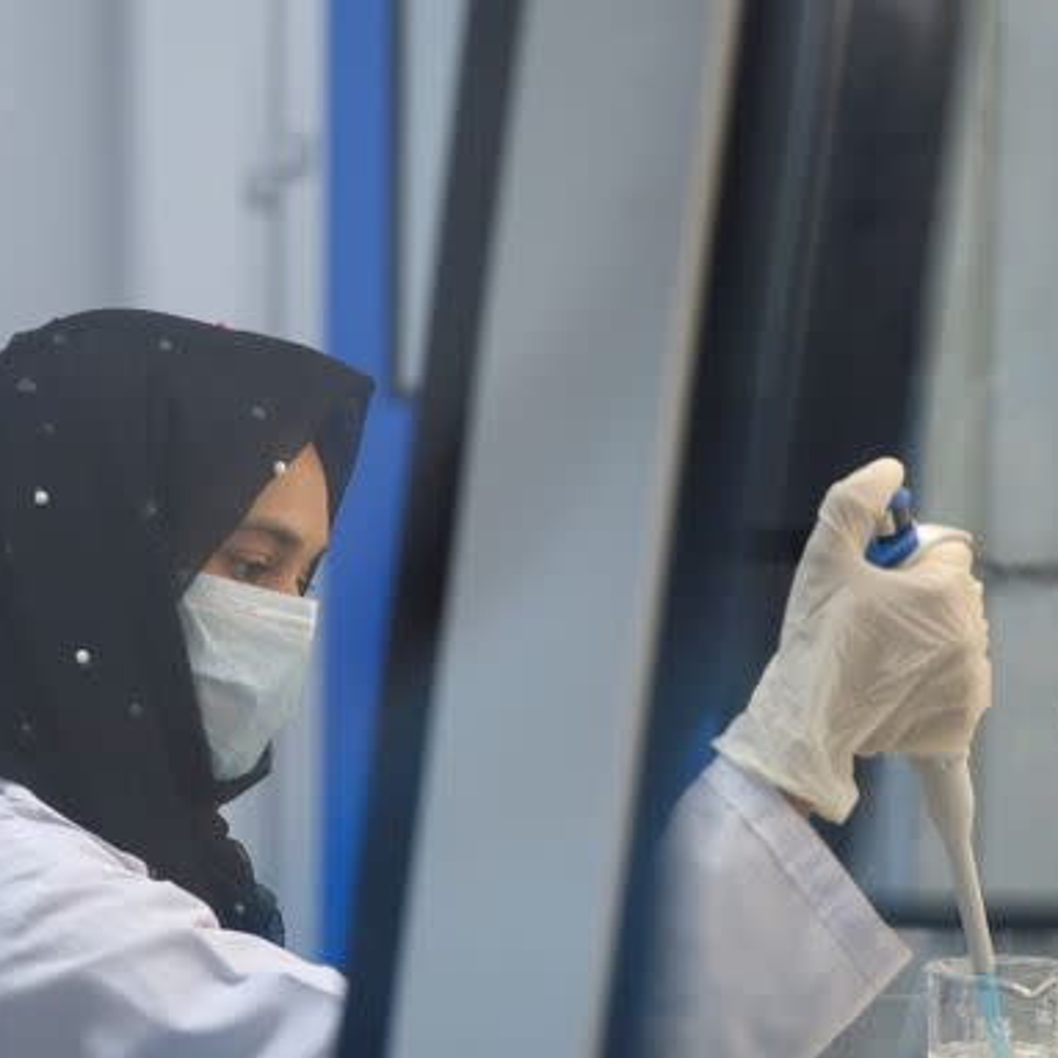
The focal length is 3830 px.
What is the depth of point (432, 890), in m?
1.277
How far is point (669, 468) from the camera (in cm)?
126.6
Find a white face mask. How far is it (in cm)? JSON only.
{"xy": [244, 664], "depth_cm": 204.2}
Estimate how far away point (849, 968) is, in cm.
169.5
